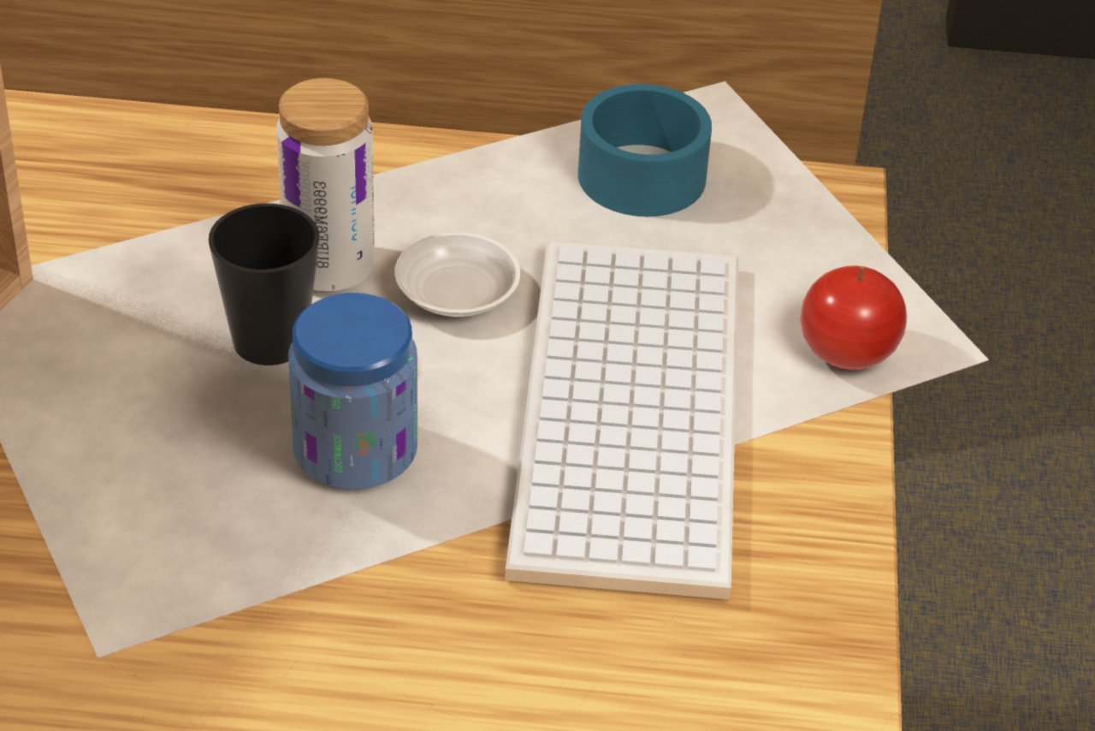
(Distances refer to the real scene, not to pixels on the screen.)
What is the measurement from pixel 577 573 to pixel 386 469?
0.449 feet

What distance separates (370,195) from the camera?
4.694 feet

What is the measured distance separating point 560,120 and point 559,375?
0.629m

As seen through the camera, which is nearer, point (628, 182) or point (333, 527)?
point (333, 527)

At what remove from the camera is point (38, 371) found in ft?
4.582

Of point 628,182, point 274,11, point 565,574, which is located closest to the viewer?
point 565,574

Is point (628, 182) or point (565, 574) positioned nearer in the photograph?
point (565, 574)

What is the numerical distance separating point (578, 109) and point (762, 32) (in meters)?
0.182

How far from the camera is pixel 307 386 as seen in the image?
127.8cm

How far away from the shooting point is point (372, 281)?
58.06 inches

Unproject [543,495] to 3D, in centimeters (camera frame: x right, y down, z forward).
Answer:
(-0.2, 7.7, 130.9)

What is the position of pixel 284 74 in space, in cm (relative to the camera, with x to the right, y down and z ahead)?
(-23.5, -26.0, 197.0)

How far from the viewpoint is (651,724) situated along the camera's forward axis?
1207 mm

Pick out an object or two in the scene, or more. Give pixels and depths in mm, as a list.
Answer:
- bowl (457,273): 1478 mm

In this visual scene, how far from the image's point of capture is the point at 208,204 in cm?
153.0

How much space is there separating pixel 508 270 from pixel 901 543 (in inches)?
33.05

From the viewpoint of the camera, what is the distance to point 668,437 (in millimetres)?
1350

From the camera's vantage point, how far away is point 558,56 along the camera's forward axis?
6.332 ft
